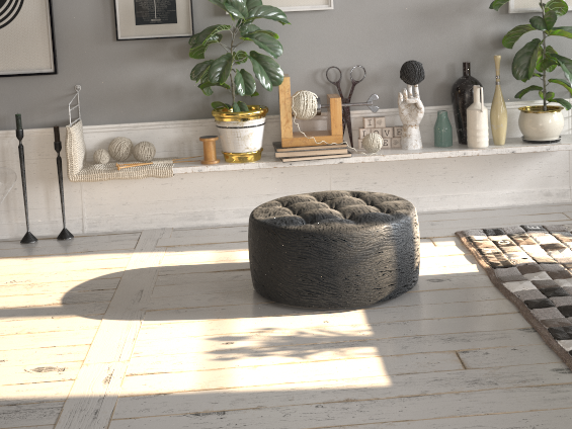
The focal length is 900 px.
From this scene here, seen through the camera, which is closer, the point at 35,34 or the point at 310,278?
the point at 310,278

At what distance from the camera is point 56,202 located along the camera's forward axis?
5.00 m

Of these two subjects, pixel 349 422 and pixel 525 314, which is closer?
pixel 349 422

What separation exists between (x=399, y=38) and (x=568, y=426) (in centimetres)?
274

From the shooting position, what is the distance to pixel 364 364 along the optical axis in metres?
3.11

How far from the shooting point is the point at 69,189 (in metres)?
4.99

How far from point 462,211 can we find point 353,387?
227 centimetres

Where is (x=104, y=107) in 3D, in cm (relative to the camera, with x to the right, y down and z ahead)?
(-99, -58, 489)

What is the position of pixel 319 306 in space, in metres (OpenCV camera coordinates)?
(0.13, 0.36, 3.60)

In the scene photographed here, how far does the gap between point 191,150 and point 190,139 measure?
6cm

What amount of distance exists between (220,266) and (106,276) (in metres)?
0.52

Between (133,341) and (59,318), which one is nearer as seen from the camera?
(133,341)

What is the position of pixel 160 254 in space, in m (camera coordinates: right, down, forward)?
(-0.62, 0.19, 4.54)

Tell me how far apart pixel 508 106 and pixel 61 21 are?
250 centimetres

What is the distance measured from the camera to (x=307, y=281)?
11.7ft

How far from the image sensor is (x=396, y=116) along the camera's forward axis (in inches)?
195

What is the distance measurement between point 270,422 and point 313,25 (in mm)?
2644

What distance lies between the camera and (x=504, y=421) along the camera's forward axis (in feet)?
8.75

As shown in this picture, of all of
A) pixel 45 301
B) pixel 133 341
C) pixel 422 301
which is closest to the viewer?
pixel 133 341

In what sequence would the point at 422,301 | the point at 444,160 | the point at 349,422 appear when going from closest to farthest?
the point at 349,422 → the point at 422,301 → the point at 444,160

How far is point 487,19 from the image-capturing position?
4.86 metres

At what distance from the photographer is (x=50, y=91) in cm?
485

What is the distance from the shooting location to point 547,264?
13.0 ft
